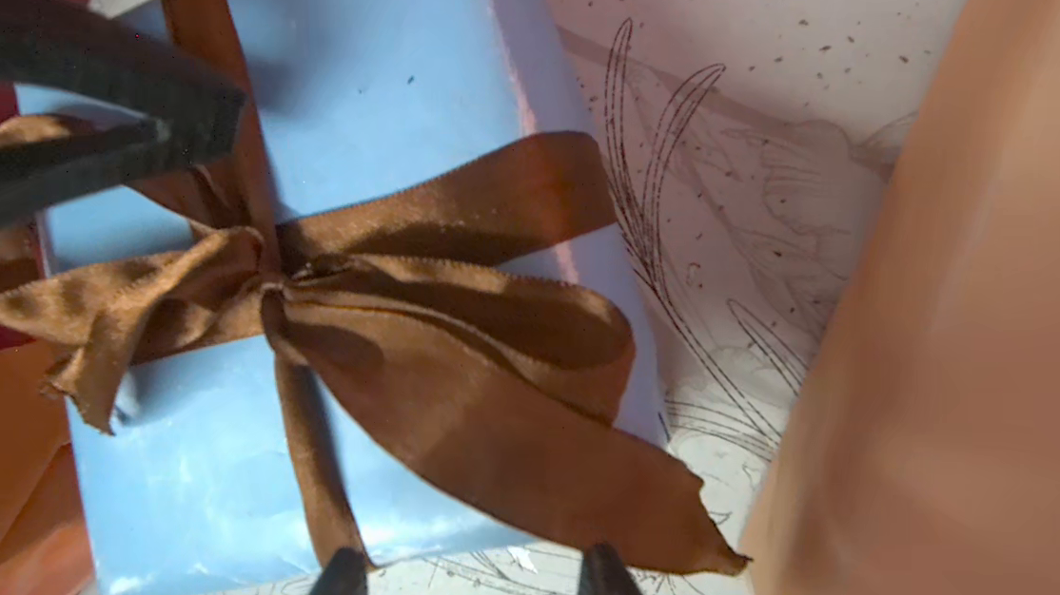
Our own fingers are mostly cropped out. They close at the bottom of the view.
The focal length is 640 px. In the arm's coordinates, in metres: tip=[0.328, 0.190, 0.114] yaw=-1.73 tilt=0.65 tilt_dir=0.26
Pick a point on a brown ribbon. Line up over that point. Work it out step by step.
Brown ribbon: pixel (284, 275)
Spot straight below the gripper: (513, 530)
Error right in the picture ~ -0.048 m
Error up in the picture ~ 0.044 m
Picture right, in the arm's axes = (cos(yaw), sin(yaw)) = (cos(-1.73), sin(-1.73)) = (-0.159, -0.987)
Picture up, in the arm's axes = (-sin(yaw), cos(yaw)) = (0.987, -0.159)
Move = error right * picture right + error up * picture up = -0.048 * (-0.159, -0.987) + 0.044 * (0.987, -0.159) = (0.051, 0.040) m
Goal = tip + move = (0.328, 0.190) + (0.051, 0.040) = (0.379, 0.230) m
Distance to move = sqrt(0.051**2 + 0.040**2) = 0.065 m
Lined up before the move (within 0.02 m)? 0.065 >= 0.02, so no
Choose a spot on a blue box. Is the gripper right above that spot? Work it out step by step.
Blue box: pixel (392, 58)
Spot straight below the gripper: (513, 530)
Error right in the picture ~ -0.025 m
Error up in the picture ~ 0.087 m
Picture right, in the arm's axes = (cos(yaw), sin(yaw)) = (cos(-1.73), sin(-1.73)) = (-0.159, -0.987)
Picture up, in the arm's axes = (-sin(yaw), cos(yaw)) = (0.987, -0.159)
Move = error right * picture right + error up * picture up = -0.025 * (-0.159, -0.987) + 0.087 * (0.987, -0.159) = (0.090, 0.011) m
Goal = tip + move = (0.328, 0.190) + (0.090, 0.011) = (0.418, 0.201) m
Distance to move = sqrt(0.090**2 + 0.011**2) = 0.091 m
Lined up (within 0.02 m)? 0.091 >= 0.02, so no
